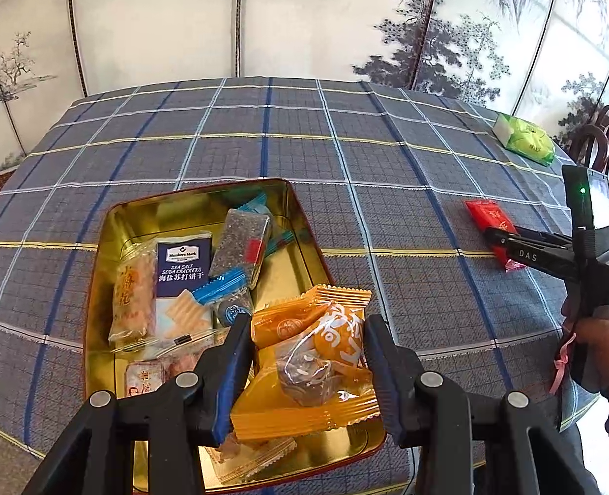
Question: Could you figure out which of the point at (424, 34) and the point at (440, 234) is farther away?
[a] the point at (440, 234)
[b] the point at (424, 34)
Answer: b

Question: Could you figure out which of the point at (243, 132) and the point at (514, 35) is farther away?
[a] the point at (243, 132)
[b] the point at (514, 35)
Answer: b

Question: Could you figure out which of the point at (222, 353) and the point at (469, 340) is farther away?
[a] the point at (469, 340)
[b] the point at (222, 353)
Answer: a

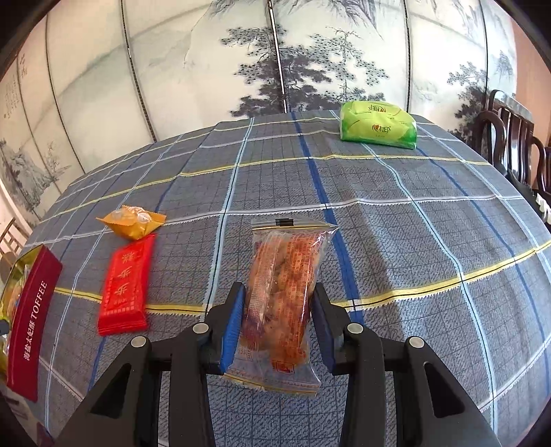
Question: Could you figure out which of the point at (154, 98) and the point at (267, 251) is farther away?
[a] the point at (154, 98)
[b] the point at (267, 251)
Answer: a

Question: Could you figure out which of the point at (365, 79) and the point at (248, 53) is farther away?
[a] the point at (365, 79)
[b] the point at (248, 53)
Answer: a

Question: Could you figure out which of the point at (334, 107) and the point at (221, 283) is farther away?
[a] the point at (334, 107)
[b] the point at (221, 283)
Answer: a

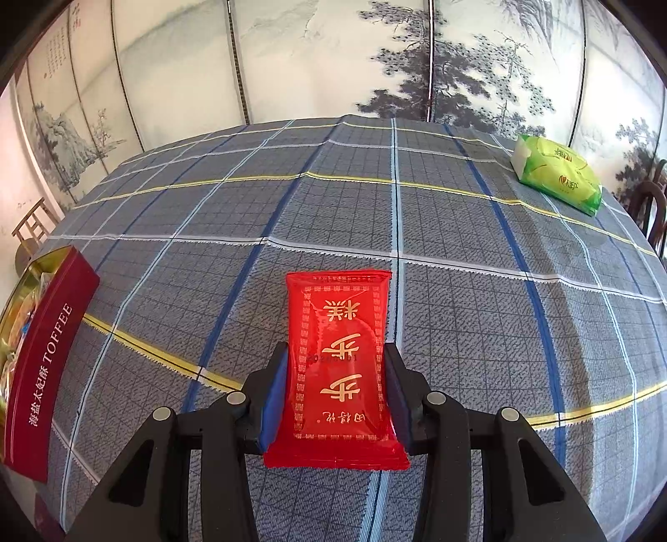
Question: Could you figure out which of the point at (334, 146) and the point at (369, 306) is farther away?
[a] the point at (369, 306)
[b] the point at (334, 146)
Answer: b

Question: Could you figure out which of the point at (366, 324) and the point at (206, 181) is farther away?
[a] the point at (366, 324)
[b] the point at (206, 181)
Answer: b

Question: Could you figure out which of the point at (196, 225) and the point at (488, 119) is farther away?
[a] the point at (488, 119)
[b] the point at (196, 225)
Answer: a

